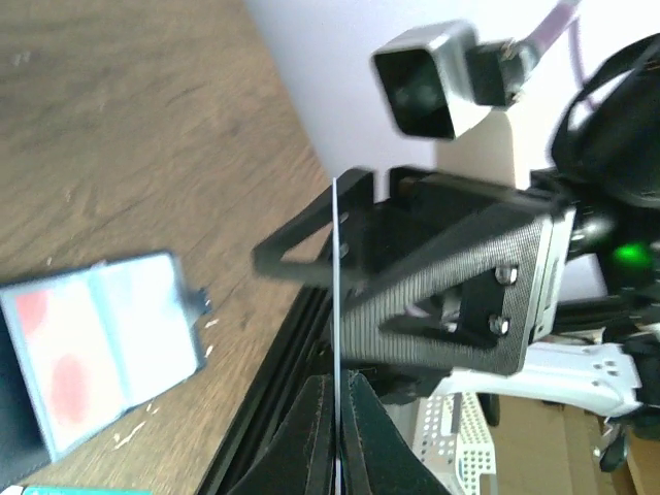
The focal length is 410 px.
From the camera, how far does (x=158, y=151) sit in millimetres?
347

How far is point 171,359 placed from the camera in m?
0.301

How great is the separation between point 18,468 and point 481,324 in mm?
246

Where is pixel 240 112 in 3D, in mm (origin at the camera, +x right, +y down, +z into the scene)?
(-108, -160, 466)

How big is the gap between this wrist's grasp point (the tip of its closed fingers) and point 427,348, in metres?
0.059

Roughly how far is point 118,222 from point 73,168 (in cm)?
4.6

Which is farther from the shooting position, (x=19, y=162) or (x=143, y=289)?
(x=143, y=289)

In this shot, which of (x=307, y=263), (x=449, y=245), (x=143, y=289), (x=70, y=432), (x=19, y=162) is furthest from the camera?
(x=143, y=289)

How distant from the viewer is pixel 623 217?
21.1 cm

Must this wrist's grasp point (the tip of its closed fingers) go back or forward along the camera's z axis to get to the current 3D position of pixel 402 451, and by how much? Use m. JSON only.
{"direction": "back", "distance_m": 0.036}

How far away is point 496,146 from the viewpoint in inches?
6.71

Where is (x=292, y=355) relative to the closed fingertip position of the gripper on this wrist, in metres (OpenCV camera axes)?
(-0.047, 0.082, 0.357)

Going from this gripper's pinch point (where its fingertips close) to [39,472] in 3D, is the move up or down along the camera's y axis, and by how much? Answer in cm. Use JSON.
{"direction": "down", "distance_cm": 9.0}

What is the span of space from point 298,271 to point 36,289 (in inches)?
5.94

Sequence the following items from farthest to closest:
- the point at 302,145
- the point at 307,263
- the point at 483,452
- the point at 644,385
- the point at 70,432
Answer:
the point at 483,452, the point at 302,145, the point at 644,385, the point at 70,432, the point at 307,263

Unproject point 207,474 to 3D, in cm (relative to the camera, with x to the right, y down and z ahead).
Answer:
(-10.2, 18.1, 32.3)

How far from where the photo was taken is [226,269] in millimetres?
391

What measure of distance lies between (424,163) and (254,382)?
0.420 metres

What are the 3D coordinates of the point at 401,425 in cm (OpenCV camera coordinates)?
(11.4, 29.6, 68.3)

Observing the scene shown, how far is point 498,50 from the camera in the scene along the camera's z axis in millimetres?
148

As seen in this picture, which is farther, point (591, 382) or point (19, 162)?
point (591, 382)

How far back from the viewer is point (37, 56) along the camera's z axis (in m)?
0.272

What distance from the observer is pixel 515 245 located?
0.136m

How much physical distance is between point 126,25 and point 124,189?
15.2cm

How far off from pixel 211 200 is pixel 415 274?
0.304 meters

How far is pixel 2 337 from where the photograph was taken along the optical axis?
216mm

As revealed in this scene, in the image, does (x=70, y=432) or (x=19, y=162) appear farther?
(x=19, y=162)
